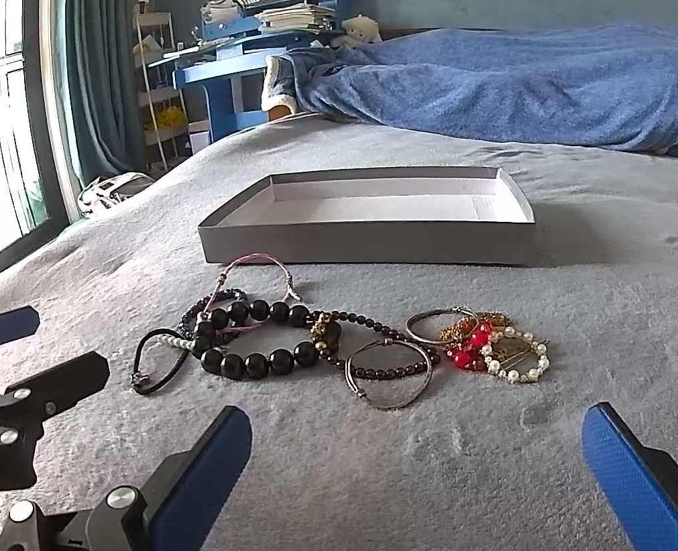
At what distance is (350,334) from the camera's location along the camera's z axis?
0.846 ft

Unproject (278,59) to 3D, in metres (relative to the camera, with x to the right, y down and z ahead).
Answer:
(-0.206, -0.652, 1.129)

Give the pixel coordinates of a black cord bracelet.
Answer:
[158, 362]

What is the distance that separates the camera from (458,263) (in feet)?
1.074

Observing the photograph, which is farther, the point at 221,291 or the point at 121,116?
the point at 121,116

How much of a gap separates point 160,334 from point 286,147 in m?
0.680

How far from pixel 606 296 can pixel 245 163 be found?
671 millimetres

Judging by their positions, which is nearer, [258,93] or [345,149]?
[345,149]

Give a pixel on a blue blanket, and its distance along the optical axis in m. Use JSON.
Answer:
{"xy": [519, 86], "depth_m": 0.925}

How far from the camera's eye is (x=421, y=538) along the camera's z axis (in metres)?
0.128

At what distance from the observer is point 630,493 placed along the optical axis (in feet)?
0.216

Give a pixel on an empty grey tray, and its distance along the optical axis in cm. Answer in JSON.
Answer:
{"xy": [371, 247], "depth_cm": 33.2}

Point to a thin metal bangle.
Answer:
(389, 377)

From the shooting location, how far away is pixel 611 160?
2.222 feet

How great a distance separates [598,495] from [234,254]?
32.8cm

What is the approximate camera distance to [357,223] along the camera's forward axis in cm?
32.5

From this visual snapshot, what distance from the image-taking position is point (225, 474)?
0.310 ft

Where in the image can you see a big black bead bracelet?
(257, 344)

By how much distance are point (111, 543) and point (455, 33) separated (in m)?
1.474

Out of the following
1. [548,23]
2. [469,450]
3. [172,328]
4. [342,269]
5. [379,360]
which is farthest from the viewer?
[548,23]

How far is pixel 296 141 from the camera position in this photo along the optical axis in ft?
3.095

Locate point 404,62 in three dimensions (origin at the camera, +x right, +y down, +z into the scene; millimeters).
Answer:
(194, -721, 1252)
